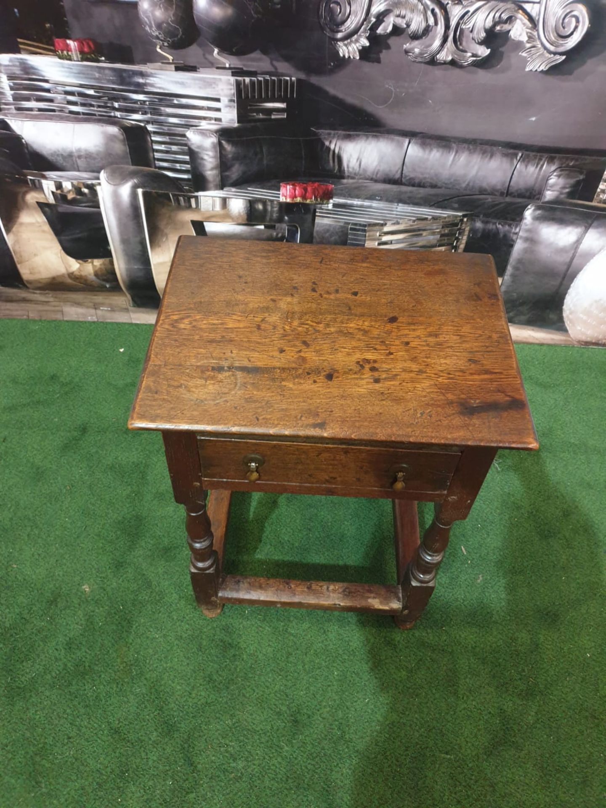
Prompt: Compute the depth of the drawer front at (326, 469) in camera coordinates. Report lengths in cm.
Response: 110.3 centimetres

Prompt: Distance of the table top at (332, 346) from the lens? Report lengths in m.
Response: 1.127 metres

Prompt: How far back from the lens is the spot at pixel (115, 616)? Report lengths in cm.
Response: 139.0 centimetres

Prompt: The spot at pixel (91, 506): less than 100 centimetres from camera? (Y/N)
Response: N

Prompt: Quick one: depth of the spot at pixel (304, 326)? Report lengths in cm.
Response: 116.4 centimetres

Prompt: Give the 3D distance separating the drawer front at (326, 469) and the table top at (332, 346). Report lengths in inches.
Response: 8.6 inches

